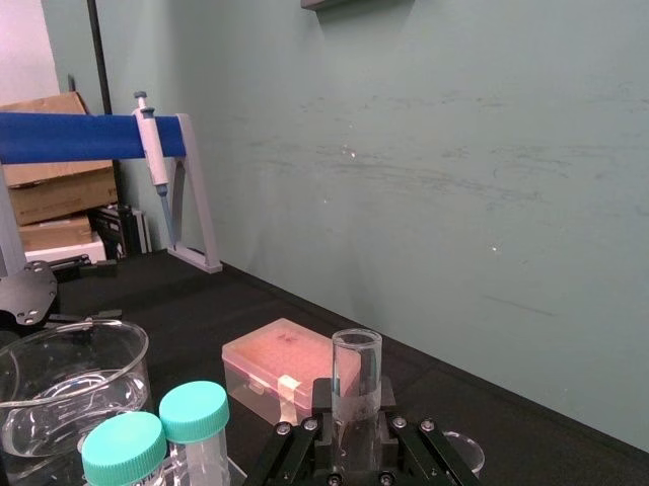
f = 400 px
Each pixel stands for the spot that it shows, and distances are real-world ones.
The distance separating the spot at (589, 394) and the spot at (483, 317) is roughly 0.19 m.
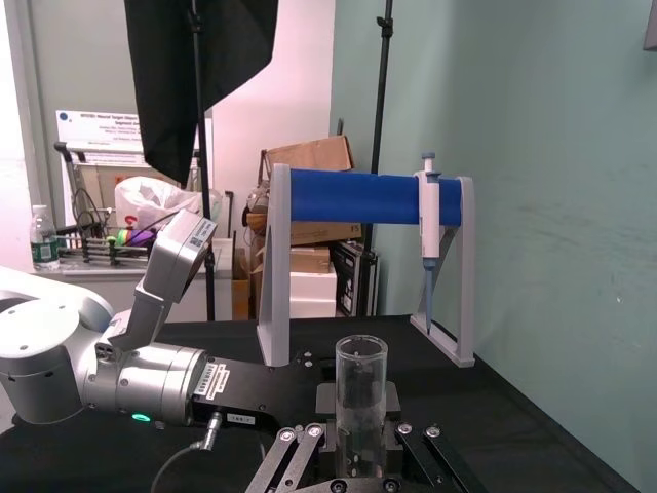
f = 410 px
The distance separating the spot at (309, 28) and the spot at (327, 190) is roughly 2.35 m.
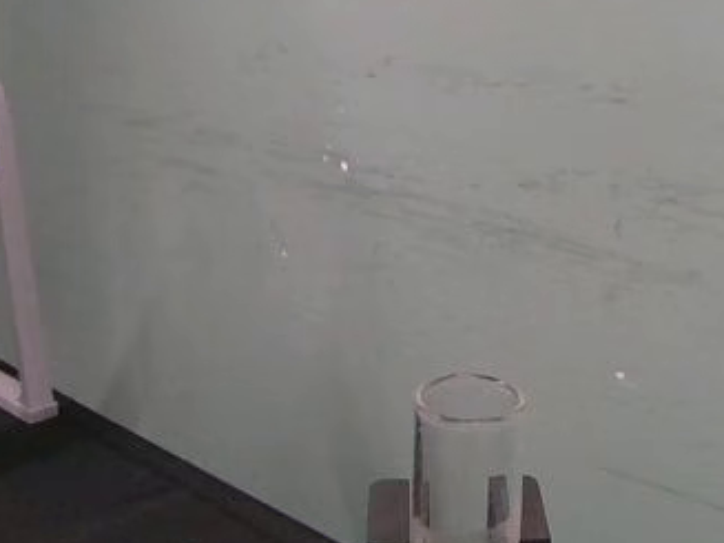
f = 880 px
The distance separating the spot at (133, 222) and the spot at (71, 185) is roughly 0.15 m.
